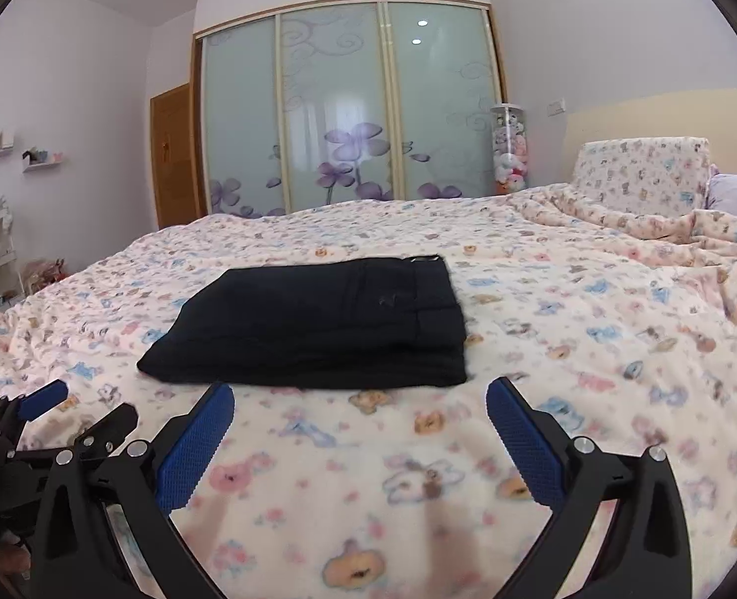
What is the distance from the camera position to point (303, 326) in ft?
0.87

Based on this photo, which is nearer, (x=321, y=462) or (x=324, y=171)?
(x=321, y=462)

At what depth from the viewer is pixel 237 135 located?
6.660 ft

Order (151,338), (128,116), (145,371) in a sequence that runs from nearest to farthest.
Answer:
(145,371) → (151,338) → (128,116)

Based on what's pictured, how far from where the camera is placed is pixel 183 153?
7.948 ft

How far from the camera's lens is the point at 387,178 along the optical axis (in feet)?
6.99

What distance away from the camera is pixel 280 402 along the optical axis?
0.738ft

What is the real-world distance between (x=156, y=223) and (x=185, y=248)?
2.76 meters

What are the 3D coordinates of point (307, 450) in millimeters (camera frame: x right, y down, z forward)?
(-36, 91, 165)

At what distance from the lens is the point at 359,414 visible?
216 mm

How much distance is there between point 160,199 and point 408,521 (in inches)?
143.24

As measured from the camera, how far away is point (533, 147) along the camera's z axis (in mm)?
1605

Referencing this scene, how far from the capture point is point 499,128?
1.72 meters

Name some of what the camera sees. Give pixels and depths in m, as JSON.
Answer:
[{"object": "blanket", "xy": [584, 318], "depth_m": 0.290}]

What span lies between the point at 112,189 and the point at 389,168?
261.7 cm

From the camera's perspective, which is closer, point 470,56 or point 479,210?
point 479,210

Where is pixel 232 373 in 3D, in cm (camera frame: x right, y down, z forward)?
(-11.9, 6.5, 24.5)

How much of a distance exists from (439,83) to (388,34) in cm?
56.8
